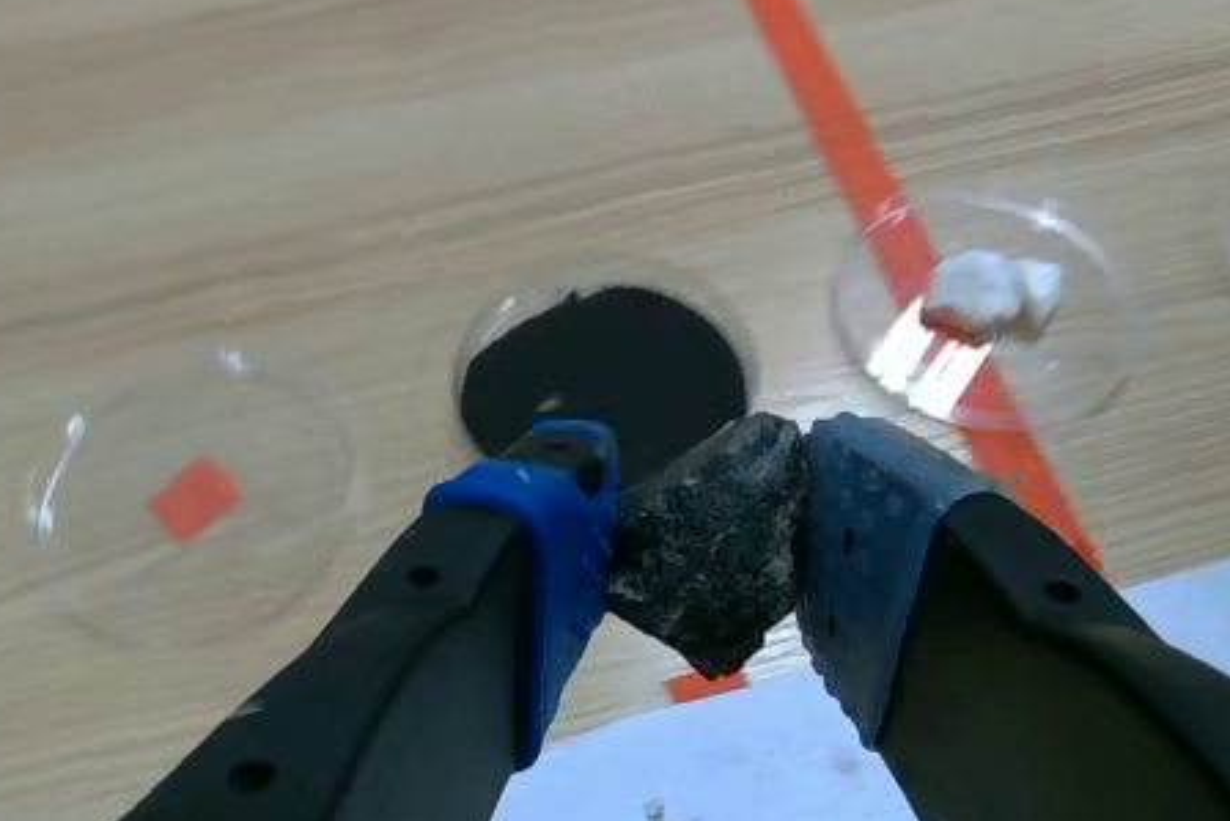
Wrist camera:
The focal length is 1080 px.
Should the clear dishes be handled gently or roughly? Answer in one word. Gently
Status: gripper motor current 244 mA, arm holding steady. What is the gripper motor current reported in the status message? The gripper motor current is 244 mA.
What's the actual width across the empty petri dish at (193, 492)? Use a full sentence. The real width of the empty petri dish at (193, 492) is roughly 8.8 cm.
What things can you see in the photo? I can see a dark rock held between gripper fingers, three clear round dishes, a black substance in one dish, whitish rock in another, red-orange tape and a white sheet on a wood-grain surface.
What is the distance between the empty petri dish at (193, 492) and the mineral at (712, 514), measured point to point? Use a full sentence. The estimated distance from the mineral at (712, 514) to the empty petri dish at (193, 492) is 20.9 cm.
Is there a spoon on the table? No, there is no spoon in view.
